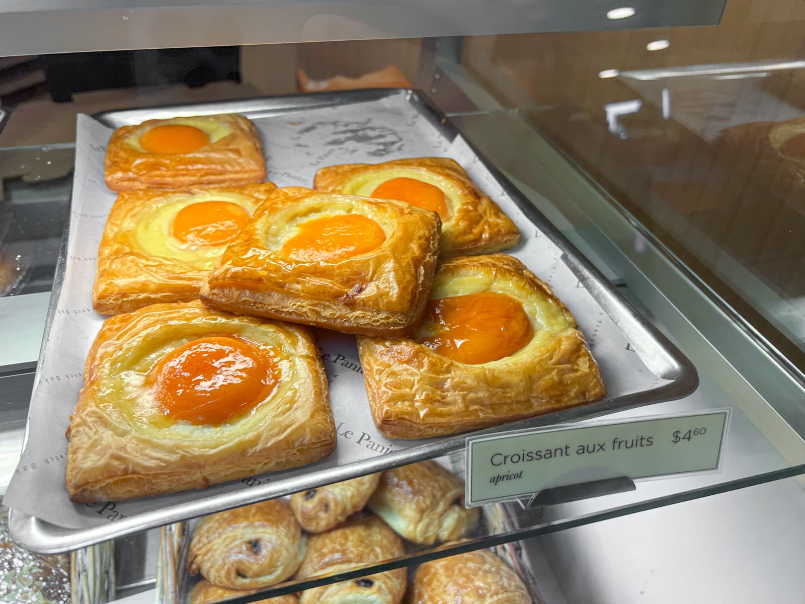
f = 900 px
Distance from pixel column 291, row 352 to the apricot danish pastry near column 195, row 402? Tell me briefly. Best guess: 5 cm.
I'd like the distance from the camera to the price sign card near column 591, row 455. Tell me briefly. That's 34 cm.
Let me know the depth of the apricot danish pastry near column 195, row 402. Tell me briefly. The depth is 39 cm.
